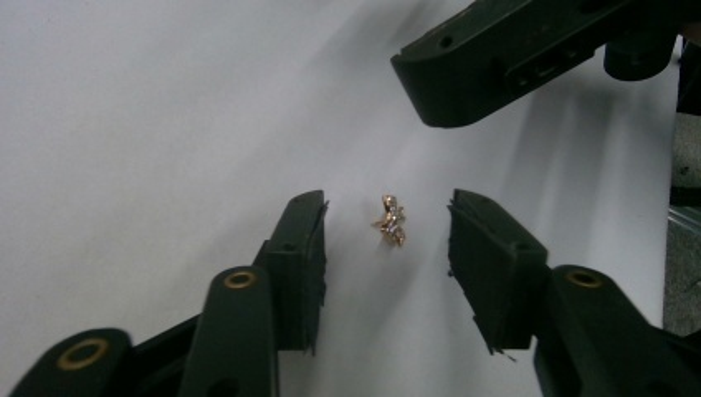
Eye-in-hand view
Q: distance between the white table seen at (151, 108) and the small gold trinket seen at (392, 220)? Reply in plain English. Roughly 10.0 centimetres in a straight line.
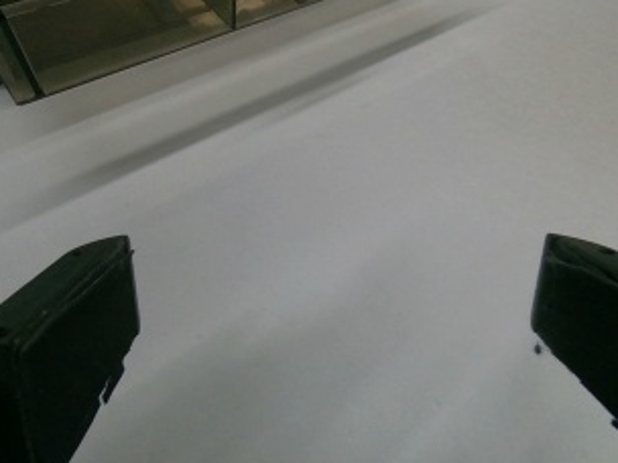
Q: distance between the spot at pixel (582, 80) and the spot at pixel (555, 181)? Reply in plain English. Roughly 8.1 centimetres in a straight line.
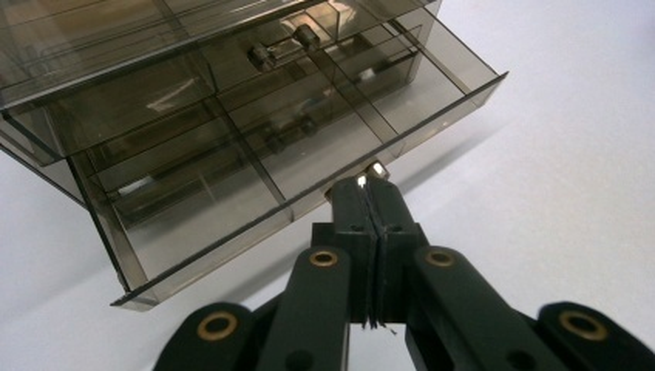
Q: distance between the spot at pixel (125, 252) and the small knob seen at (376, 167)? Reply in plain English. Roughly 12.3 centimetres in a straight line.
